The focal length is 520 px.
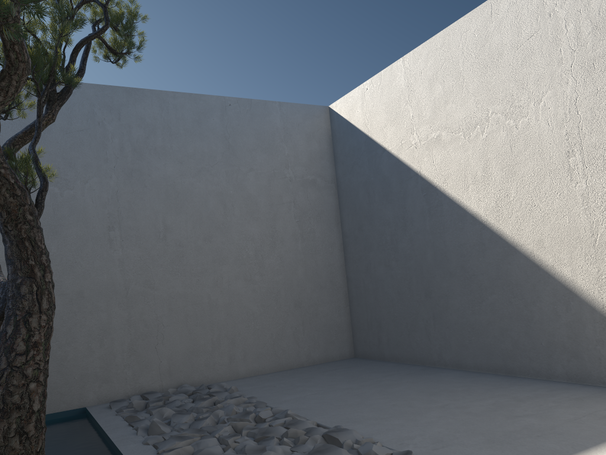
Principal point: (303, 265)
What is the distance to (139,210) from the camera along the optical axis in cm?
467

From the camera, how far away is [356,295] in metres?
5.53

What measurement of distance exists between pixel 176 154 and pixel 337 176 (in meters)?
1.75

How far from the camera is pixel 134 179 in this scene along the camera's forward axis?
467cm

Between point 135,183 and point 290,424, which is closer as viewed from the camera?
point 290,424

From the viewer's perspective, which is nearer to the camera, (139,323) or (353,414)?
(353,414)

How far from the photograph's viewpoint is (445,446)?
2436mm

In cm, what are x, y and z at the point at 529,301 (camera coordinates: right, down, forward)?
(160, 25, 369)

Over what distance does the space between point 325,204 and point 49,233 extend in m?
2.70

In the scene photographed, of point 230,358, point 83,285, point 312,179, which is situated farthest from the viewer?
point 312,179

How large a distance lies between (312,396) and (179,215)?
6.96 feet

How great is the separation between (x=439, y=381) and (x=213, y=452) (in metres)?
1.96

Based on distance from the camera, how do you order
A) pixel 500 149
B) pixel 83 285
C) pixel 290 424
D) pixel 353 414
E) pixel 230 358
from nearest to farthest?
pixel 290 424, pixel 353 414, pixel 500 149, pixel 83 285, pixel 230 358

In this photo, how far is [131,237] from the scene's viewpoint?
462 centimetres

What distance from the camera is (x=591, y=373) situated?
10.9 feet

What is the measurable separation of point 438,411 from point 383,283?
2.16 metres

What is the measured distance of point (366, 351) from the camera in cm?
545

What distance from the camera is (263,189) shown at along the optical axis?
17.3 feet

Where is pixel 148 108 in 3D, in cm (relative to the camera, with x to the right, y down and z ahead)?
(-142, -143, 479)

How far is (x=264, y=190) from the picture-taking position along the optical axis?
5287 mm

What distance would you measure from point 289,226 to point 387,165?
117cm

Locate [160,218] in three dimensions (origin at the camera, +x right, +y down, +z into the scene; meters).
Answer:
(-1.30, -0.42, 4.75)
